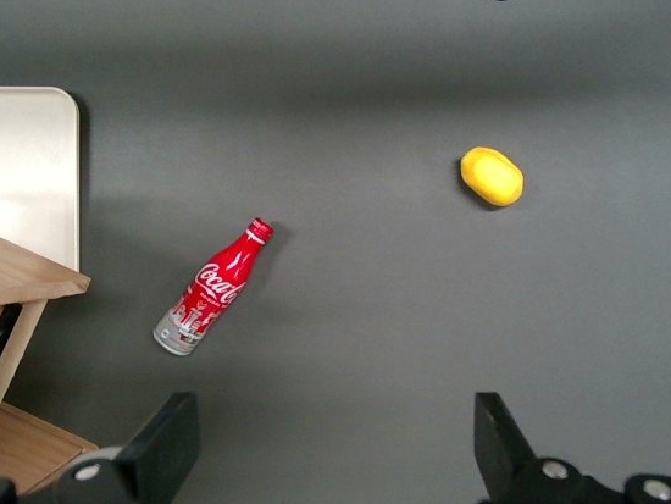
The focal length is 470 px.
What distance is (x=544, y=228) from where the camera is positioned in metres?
0.582

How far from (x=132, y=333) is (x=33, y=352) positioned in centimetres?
13.6

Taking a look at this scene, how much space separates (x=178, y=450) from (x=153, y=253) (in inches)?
20.81

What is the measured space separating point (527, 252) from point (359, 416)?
30.2 centimetres

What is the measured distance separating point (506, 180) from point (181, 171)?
407 mm

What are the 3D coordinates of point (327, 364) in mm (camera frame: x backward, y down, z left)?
(-610, 144, 10)

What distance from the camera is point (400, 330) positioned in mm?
601

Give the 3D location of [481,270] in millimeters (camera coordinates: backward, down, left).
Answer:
(-590, 23, -186)

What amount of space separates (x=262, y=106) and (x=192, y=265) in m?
0.224

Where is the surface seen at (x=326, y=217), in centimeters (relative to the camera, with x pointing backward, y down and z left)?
(-60.2, -4.4, 1.1)

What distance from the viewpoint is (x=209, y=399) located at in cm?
62.4

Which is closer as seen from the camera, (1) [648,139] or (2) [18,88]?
(1) [648,139]

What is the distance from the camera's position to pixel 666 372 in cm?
57.9

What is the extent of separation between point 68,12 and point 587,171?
0.697 m

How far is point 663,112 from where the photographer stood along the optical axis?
1.851 feet

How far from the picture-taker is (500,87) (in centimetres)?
57.8

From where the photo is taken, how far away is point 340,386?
610 mm

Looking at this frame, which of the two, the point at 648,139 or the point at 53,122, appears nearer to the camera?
the point at 648,139

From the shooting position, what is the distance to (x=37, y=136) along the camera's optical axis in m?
0.624

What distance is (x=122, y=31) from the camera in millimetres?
610
